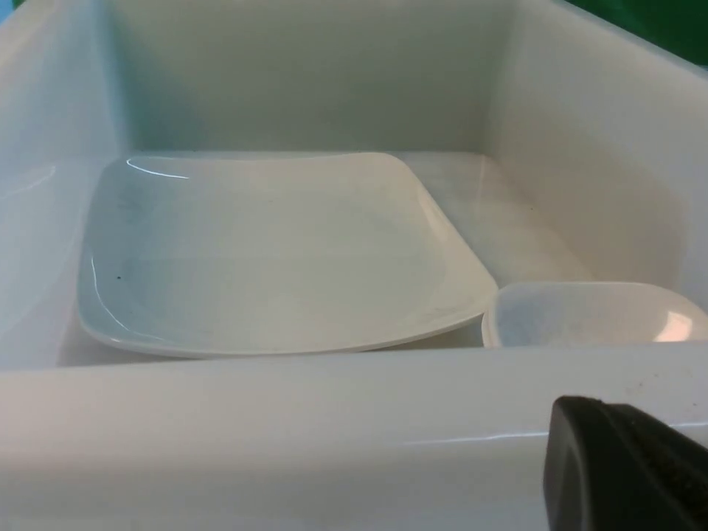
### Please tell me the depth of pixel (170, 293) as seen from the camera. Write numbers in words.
Fifteen inches.

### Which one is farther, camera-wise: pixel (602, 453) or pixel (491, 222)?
Pixel (491, 222).

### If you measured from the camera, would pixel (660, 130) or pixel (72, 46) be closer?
Pixel (660, 130).

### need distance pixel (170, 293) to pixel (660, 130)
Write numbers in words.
Twelve inches.

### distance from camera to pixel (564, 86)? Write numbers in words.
Nineteen inches.

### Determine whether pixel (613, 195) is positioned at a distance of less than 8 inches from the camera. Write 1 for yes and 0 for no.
0

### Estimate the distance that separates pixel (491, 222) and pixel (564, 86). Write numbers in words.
Four inches.

